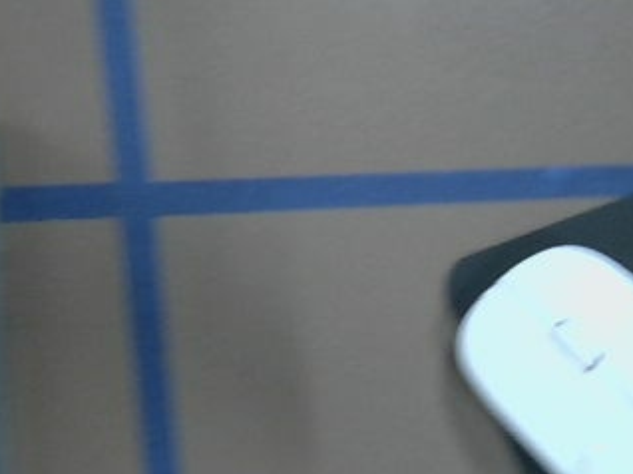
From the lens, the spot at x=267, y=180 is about 27 centimetres away.
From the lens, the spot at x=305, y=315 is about 27 centimetres away.
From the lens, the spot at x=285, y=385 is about 27 centimetres away.
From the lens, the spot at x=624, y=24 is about 29 centimetres away.
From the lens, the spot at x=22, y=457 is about 26 centimetres away.
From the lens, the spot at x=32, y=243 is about 26 centimetres away.
